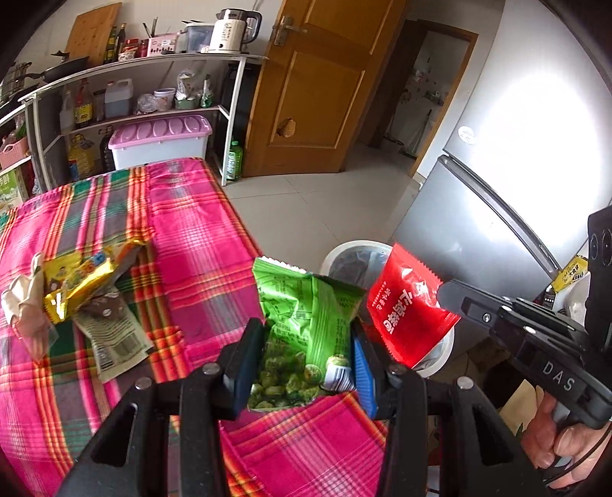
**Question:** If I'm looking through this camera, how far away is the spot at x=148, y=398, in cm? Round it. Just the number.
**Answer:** 6

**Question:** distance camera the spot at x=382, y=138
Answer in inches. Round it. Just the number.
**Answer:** 104

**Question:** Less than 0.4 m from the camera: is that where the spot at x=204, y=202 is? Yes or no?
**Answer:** yes

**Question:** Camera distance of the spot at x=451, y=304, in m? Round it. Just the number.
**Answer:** 0.12

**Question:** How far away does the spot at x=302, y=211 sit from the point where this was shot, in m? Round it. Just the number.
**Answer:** 1.25

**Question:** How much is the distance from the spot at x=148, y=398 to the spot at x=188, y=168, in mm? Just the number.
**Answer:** 373

